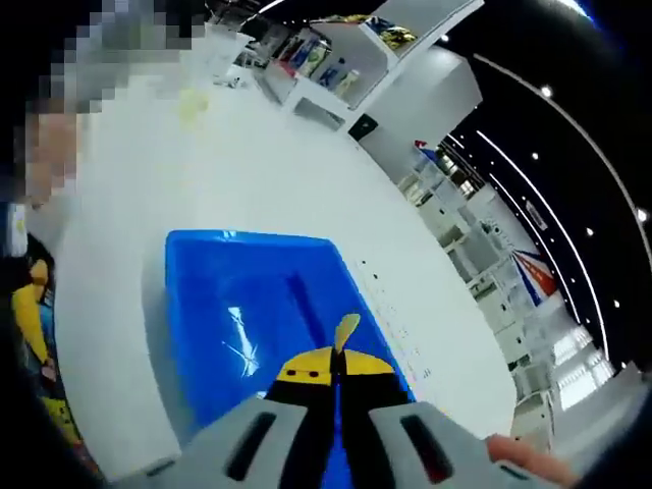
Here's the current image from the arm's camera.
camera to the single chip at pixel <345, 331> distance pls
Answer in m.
0.12 m

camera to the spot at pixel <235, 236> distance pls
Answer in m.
0.16 m

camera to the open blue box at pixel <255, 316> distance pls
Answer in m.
0.20 m

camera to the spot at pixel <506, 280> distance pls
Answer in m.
1.58 m

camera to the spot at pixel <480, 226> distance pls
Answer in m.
1.76 m

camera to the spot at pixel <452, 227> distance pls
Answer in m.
1.99 m

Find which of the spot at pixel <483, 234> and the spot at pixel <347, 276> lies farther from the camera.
the spot at pixel <483, 234>

